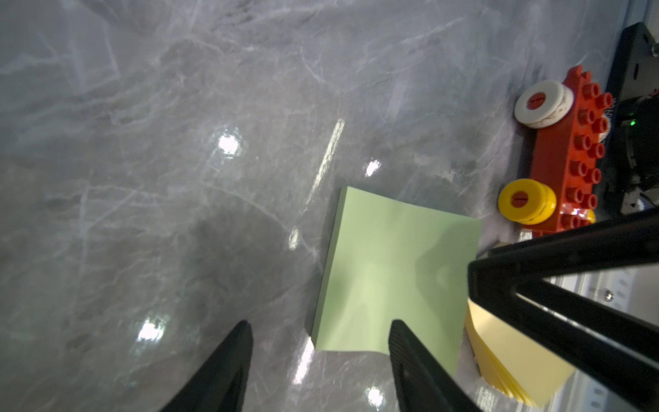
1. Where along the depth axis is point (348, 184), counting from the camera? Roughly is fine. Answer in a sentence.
The estimated depth of point (348, 184) from the camera is 5 inches.
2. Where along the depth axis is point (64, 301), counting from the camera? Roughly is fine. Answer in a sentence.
The estimated depth of point (64, 301) from the camera is 3 inches.
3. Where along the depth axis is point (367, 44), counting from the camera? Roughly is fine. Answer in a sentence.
The estimated depth of point (367, 44) from the camera is 5 inches.
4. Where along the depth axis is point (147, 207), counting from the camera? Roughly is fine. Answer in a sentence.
The estimated depth of point (147, 207) from the camera is 4 inches.
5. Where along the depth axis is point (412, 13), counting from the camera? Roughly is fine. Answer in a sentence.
The estimated depth of point (412, 13) from the camera is 5 inches.
